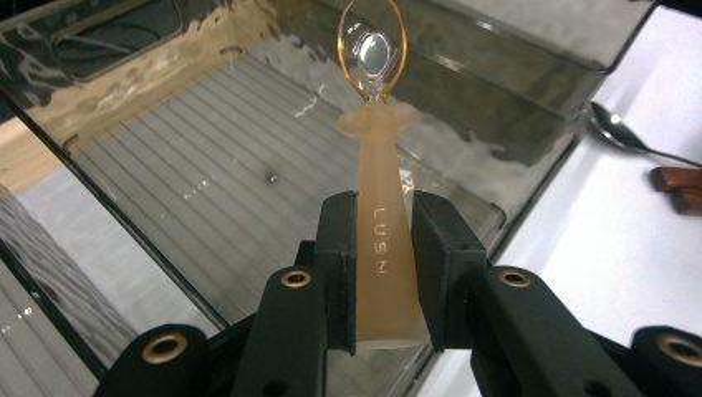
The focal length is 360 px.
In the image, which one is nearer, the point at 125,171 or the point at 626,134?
the point at 125,171

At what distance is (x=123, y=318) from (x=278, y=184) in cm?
10.8

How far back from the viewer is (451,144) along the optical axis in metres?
0.211

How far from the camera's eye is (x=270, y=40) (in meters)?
0.270

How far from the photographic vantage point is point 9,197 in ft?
0.681

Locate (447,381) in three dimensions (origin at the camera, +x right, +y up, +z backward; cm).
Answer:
(4.5, -8.6, -16.8)

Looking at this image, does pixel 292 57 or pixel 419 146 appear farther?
pixel 292 57

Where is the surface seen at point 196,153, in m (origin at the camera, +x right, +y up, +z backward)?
(-0.102, 0.030, -0.236)

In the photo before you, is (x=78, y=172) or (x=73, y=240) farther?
(x=78, y=172)

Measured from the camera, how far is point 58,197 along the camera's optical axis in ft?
0.700

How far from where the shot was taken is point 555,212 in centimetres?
22.0

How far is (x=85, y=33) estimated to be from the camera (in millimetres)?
214

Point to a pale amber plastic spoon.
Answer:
(379, 224)

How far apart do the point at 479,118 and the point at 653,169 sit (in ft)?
0.466

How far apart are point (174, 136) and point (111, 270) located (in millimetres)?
96

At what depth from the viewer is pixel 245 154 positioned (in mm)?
236

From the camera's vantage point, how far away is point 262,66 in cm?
28.2

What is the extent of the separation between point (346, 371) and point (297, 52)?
20.9cm
